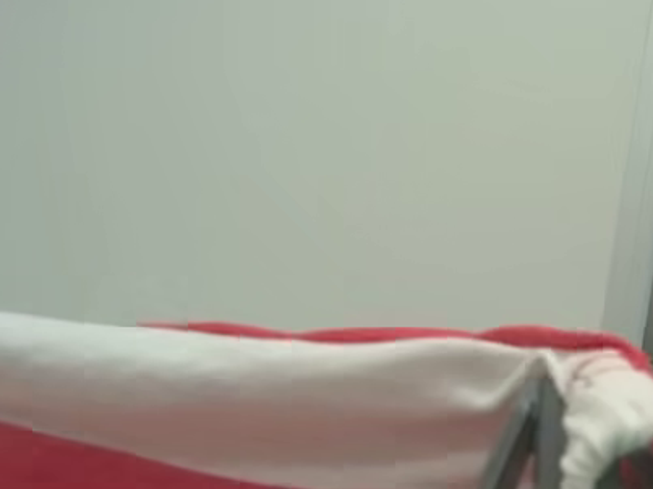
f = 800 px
Of the point at [31, 51] and the point at [519, 222], which has the smaller depth?
=> point at [519, 222]
Estimate the camera's range to the point at [141, 216]. (Unit: cm) Leave out the unit.
=> 95.1
For this image, determine the depth of the point at [558, 117]. (Unit: cm) Leave out the unit.
=> 72.4
So how far away from us is the point at [477, 266] in this picture in cm? Leave out the unit.
=> 74.1
Find the distance between the point at [5, 242] and the camera. (Unit: cm) Leave out the unit.
=> 104.6
